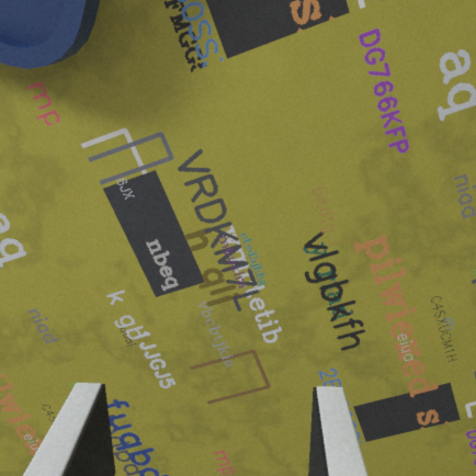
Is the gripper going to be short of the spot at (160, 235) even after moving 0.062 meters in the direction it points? yes
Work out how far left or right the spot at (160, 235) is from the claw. left by 2.6 centimeters
